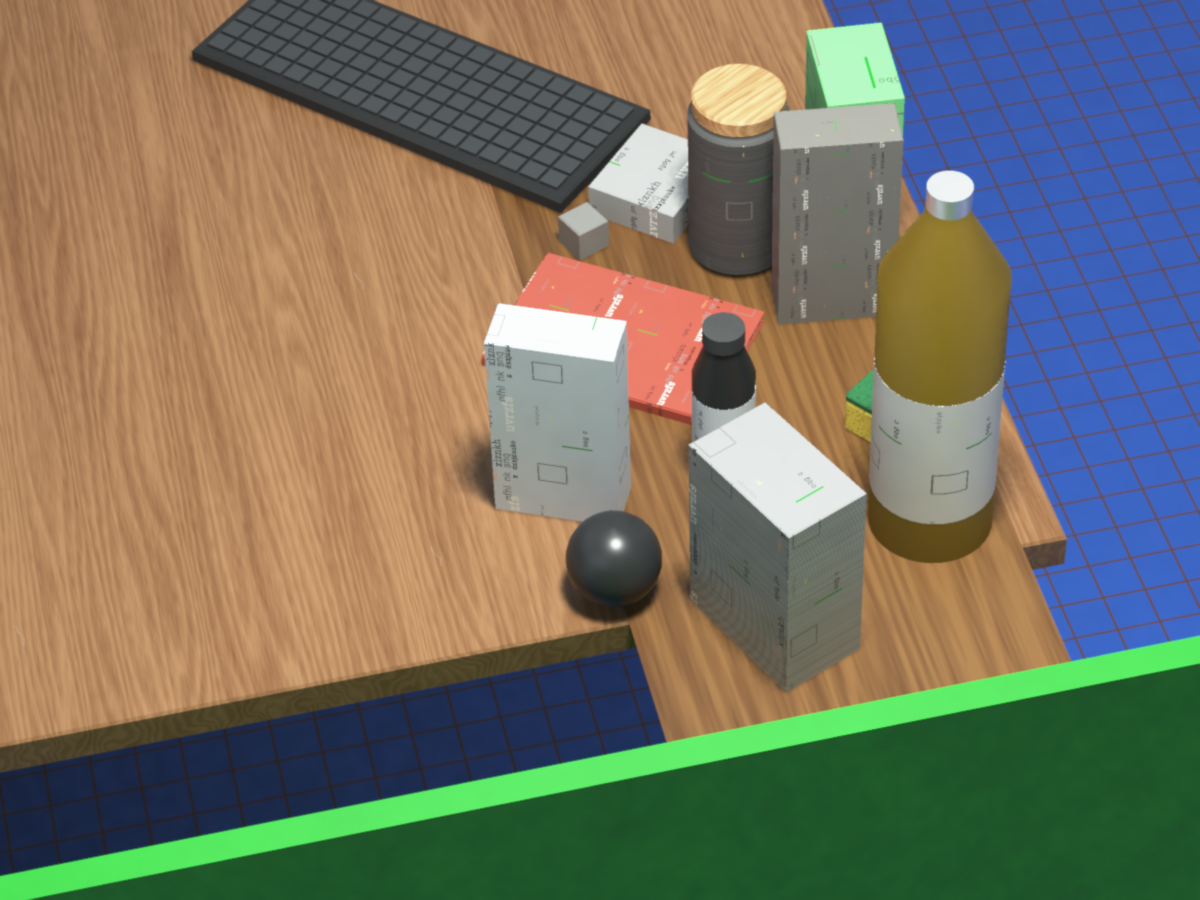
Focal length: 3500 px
### Ranking pixel (1159, 36) and the box at pixel (776, 546) by distance from the camera, which comes out farther?
pixel (1159, 36)

### Which is farther out, the keyboard at pixel (428, 92) or the bottle at pixel (938, 380)?
keyboard

### Using depth, how far is pixel (1159, 36) from the jar at pixel (732, 167), in meters? Roughly is fine. Just the number.
1.7

### I'd like the distance from the camera to the jar at pixel (732, 167). Answer in meters. Roughly is fine. Just the number.
2.6

### Please give distance of the box at pixel (776, 546) from the keyboard at pixel (428, 92). Answer in meters. Roughly is fine. Just the number.
0.7

